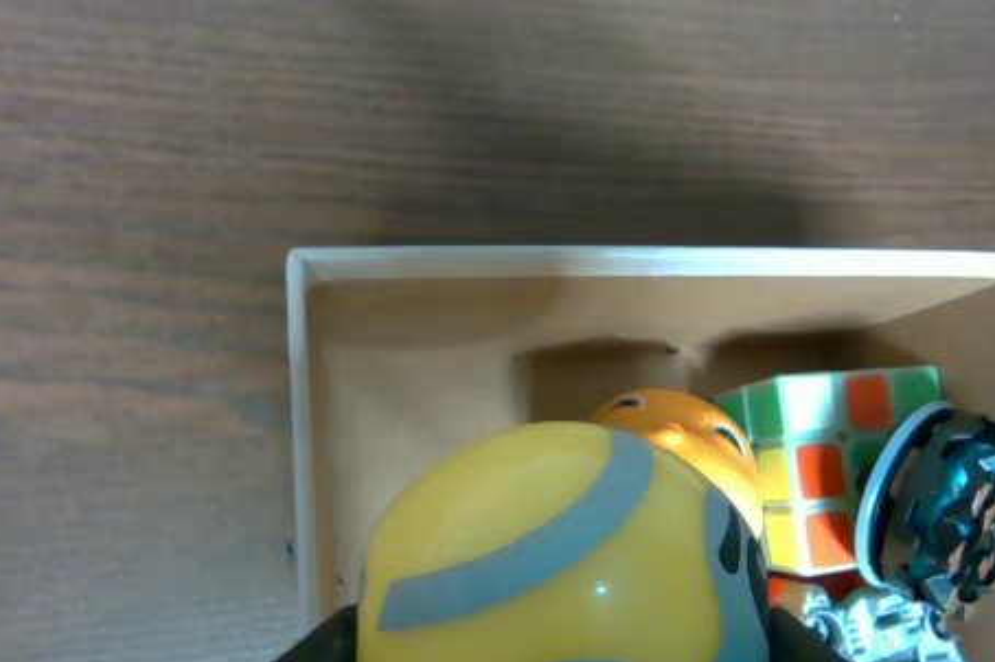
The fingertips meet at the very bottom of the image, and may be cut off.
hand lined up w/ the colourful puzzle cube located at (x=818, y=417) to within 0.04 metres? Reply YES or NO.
NO
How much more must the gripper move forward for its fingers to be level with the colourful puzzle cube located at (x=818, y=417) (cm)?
11
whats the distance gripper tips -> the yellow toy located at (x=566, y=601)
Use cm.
2
